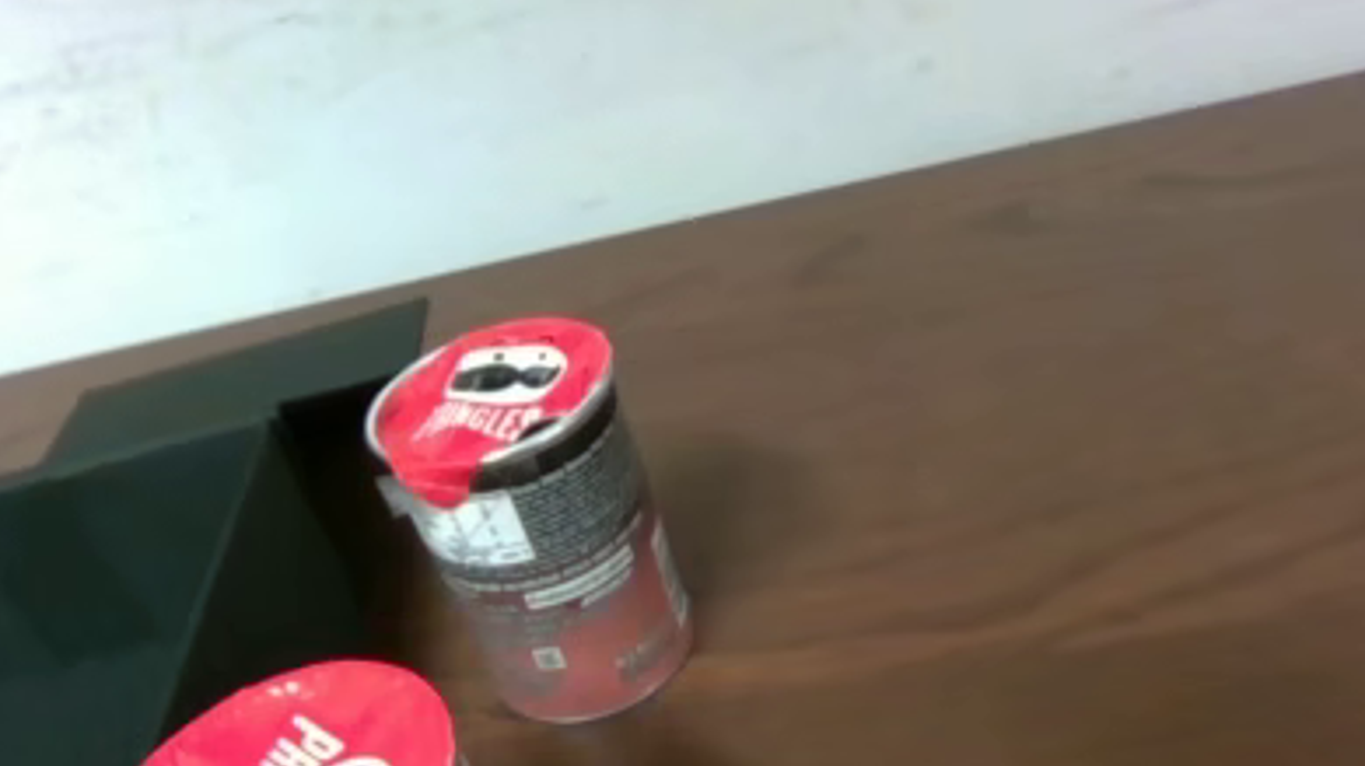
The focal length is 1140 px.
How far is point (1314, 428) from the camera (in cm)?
36.3
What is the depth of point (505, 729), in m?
0.344
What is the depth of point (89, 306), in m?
0.666
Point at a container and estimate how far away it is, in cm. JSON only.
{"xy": [495, 424], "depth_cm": 29.1}
